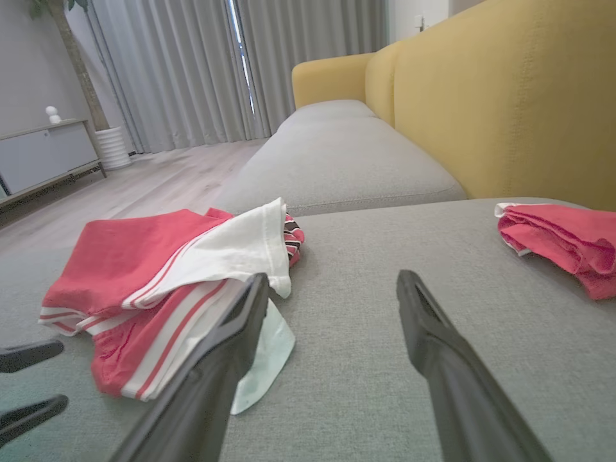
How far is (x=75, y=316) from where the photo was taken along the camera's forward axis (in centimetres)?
25.9

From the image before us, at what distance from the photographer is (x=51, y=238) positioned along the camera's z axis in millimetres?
1676

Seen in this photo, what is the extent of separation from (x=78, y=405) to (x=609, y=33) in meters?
0.764

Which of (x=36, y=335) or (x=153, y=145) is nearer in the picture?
(x=36, y=335)

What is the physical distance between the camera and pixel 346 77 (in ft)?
8.535

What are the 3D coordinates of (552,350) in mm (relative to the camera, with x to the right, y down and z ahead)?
(166, 80, 196)

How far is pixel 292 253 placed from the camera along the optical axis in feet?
1.007

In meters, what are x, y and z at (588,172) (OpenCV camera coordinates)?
(0.488, -0.104, 0.517)

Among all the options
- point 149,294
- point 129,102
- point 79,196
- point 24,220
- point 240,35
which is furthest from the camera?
point 129,102

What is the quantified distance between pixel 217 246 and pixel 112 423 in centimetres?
14.2

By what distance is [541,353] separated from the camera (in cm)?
19.4

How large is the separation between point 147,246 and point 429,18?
214.7 cm

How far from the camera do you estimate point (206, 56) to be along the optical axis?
3436mm

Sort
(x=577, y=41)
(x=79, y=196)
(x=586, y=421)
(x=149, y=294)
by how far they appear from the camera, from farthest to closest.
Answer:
(x=79, y=196) → (x=577, y=41) → (x=149, y=294) → (x=586, y=421)

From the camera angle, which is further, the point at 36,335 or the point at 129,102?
the point at 129,102

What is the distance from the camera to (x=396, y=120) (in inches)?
57.71

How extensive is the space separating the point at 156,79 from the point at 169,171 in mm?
1407

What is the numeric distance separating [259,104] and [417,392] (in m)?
3.756

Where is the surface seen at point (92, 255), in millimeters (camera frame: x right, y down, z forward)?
(-189, 22, 285)

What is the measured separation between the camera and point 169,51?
3436 mm

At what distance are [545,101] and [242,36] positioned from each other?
3.505 meters

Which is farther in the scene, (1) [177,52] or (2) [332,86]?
(1) [177,52]

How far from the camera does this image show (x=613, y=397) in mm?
160
